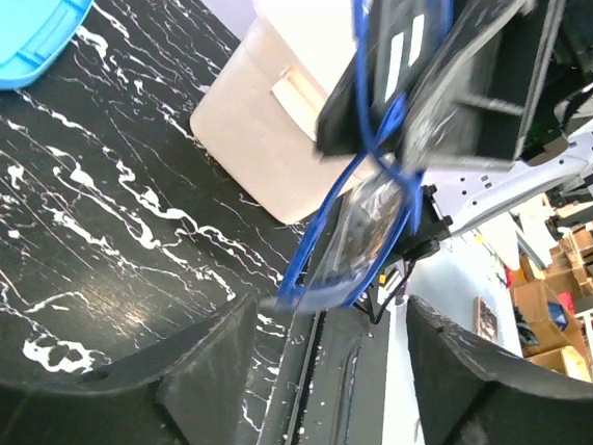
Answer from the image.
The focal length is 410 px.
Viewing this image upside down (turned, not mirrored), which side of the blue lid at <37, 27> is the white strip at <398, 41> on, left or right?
left
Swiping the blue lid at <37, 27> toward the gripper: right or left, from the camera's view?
right
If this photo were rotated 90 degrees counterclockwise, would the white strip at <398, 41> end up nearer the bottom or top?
top
